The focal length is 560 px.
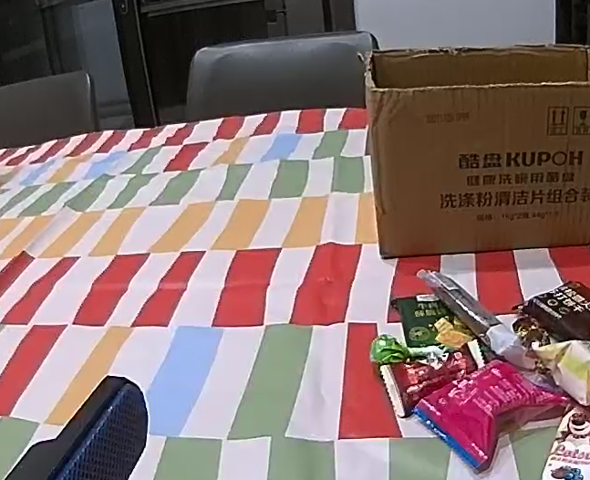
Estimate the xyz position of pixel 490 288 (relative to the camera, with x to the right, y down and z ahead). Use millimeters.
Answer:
(151, 39, 418)

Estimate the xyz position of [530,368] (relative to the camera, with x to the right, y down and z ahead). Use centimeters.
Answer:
(14.6, 8.2, 32.5)

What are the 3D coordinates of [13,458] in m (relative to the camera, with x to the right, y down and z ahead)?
(-0.194, 0.145, 0.324)

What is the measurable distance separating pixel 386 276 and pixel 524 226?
0.125 metres

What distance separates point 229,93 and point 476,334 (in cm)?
78.0

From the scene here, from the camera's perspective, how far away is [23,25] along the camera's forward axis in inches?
71.16

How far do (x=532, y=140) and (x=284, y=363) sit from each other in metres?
0.250

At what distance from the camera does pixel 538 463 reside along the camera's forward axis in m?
0.269

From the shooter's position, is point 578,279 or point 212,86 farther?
point 212,86

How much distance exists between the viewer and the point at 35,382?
0.391 meters

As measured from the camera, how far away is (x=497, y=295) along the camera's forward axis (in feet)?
1.341

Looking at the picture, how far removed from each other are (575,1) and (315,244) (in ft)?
12.284

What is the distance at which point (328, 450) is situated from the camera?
1.009 ft

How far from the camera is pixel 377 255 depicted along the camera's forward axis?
1.589ft

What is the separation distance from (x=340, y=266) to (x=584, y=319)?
211 millimetres

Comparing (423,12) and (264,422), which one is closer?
(264,422)

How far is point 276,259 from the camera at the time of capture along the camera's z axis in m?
0.506

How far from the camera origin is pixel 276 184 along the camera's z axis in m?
0.652

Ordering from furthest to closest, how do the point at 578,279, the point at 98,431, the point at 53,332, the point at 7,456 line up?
1. the point at 53,332
2. the point at 578,279
3. the point at 7,456
4. the point at 98,431

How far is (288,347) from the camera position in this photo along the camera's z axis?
39.5 centimetres

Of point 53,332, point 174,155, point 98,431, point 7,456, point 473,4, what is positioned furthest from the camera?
point 473,4

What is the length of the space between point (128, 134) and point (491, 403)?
2.668 feet
